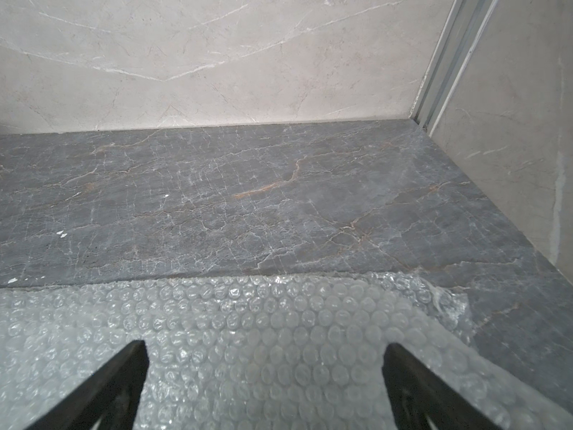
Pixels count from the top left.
Seen from the camera, pixel (97,324) lies at a depth of seventeen centimetres.
The 3D distance between pixel (20,342) and pixel (97,324) comes to five centimetres.
From where the picture was taken, pixel (501,87) is about thirty-four centimetres away.
Along the camera's viewing axis, pixel (255,354) is seventeen centimetres out.
The difference in camera distance, pixel (230,16) minus pixel (63,279), is fifteen centimetres.
Pixel (20,342) is at a depth of sixteen centimetres.
As far as I can tell, pixel (522,319) is twenty centimetres from the camera.
